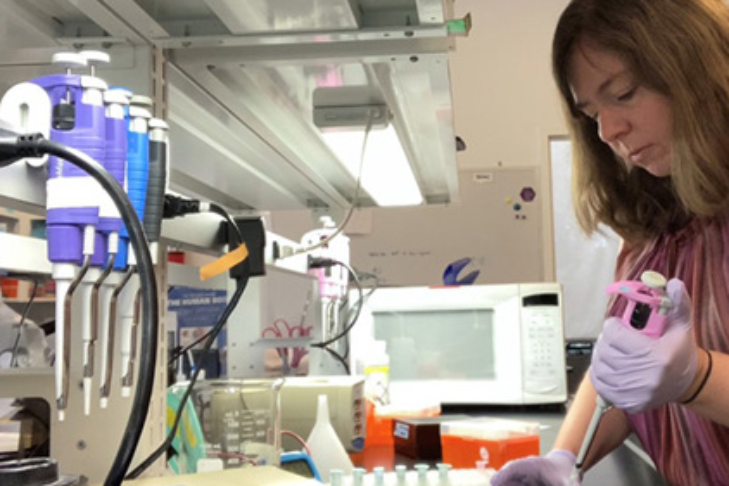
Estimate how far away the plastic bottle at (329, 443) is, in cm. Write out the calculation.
Edge pixels: (318, 395), (347, 474)
Real span: about 14.4 cm
Span in the image = sqrt((347 - 318)^2 + (474 - 395)^2) = 84 px
Focal length: about 820 px
Depth = focal length * real span / span in the image = 820 * 14.4 / 84 = 140.6 cm
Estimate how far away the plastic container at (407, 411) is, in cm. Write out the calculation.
Edge pixels: (365, 412), (440, 412)
Real span: about 17.3 cm
Span in the image = 440 - 365 = 75 px
Depth = focal length * real span / span in the image = 820 * 17.3 / 75 = 189.1 cm
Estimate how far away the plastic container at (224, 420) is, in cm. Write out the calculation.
Edge pixels: (166, 423), (281, 423)
Real span: about 18.2 cm
Span in the image = 281 - 166 = 115 px
Depth = focal length * real span / span in the image = 820 * 18.2 / 115 = 129.8 cm
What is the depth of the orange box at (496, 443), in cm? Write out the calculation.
Edge pixels: (440, 443), (540, 443)
Real span: about 16.8 cm
Span in the image = 540 - 440 = 100 px
Depth = focal length * real span / span in the image = 820 * 16.8 / 100 = 137.8 cm
